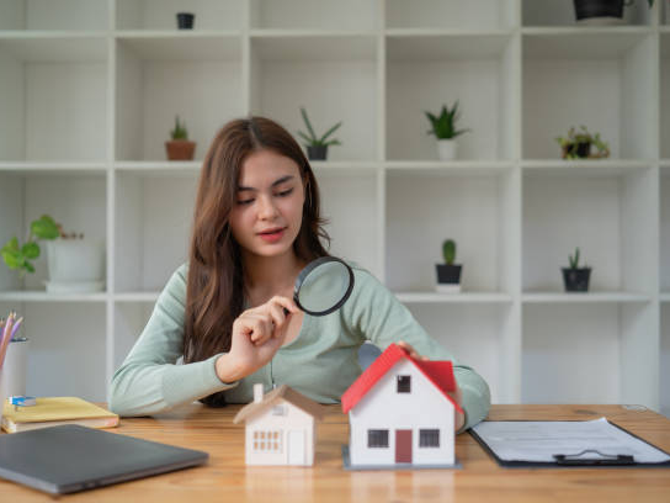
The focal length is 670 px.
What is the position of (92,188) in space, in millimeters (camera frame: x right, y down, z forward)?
(-1045, -274, 2898)

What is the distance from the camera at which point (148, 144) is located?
2.87 meters

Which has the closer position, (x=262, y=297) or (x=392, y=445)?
(x=392, y=445)

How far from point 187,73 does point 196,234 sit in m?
1.57

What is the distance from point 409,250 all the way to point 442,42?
0.85 metres

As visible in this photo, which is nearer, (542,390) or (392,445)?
(392,445)

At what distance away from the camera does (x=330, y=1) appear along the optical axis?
9.35 feet

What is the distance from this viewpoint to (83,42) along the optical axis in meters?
2.57

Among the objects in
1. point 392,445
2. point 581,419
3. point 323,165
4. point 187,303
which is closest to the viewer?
point 392,445

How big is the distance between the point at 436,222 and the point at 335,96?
68 centimetres

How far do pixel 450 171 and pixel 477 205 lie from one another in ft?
0.86

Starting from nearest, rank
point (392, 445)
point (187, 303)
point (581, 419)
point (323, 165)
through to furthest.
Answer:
point (392, 445) < point (581, 419) < point (187, 303) < point (323, 165)

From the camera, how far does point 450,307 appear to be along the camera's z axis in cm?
286

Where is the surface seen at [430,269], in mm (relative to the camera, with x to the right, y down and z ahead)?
(405, 76, 2848)

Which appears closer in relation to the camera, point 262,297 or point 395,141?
point 262,297

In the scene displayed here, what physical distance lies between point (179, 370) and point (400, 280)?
67.5 inches

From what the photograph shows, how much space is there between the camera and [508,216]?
2.59 metres

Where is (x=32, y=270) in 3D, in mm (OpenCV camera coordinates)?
(-1136, 72, 2521)

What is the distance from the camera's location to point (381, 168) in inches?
97.7

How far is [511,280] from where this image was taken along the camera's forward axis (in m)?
2.51

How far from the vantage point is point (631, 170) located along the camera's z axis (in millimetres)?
2588

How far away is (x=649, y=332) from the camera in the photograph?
2.48 m

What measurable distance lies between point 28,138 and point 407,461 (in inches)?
101
